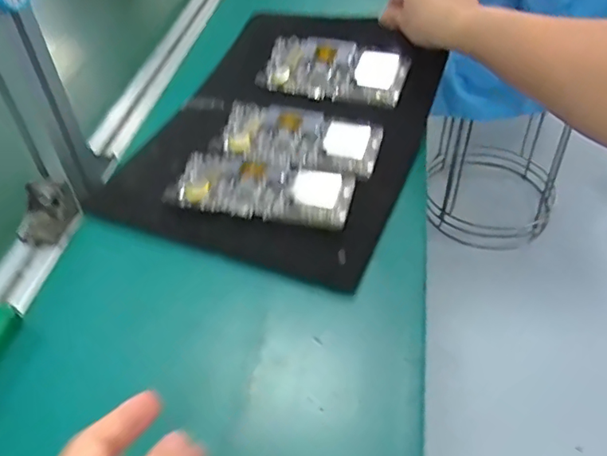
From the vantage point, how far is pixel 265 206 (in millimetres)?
448

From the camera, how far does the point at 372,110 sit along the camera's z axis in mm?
523

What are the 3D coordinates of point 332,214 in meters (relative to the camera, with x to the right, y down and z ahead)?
(0.024, -0.011, 0.442)

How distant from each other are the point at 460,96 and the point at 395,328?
76.6 cm

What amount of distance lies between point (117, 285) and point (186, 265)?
0.054m

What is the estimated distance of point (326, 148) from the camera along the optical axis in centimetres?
50.9

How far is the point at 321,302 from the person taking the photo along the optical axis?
402 mm

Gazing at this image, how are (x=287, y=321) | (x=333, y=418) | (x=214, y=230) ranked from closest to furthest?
(x=333, y=418)
(x=287, y=321)
(x=214, y=230)

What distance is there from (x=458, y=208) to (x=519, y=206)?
19.1 centimetres

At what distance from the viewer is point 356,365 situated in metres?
0.371

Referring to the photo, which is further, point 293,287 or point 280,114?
point 280,114

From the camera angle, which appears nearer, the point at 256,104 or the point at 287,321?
the point at 287,321

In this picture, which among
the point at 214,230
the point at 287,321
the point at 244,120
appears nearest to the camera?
the point at 287,321

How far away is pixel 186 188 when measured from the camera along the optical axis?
1.506 feet

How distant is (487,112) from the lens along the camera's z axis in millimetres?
1053

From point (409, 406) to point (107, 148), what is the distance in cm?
37.4

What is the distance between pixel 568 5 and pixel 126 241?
82.1 centimetres

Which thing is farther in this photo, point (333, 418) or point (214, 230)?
point (214, 230)

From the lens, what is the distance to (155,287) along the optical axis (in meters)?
0.409

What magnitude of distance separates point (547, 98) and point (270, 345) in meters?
0.284

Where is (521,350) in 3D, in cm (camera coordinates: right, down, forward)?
(63.2, 35.5, 157.3)

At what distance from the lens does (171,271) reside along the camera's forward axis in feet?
1.372

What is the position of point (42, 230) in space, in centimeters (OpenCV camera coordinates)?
(-21.4, 0.2, 44.4)
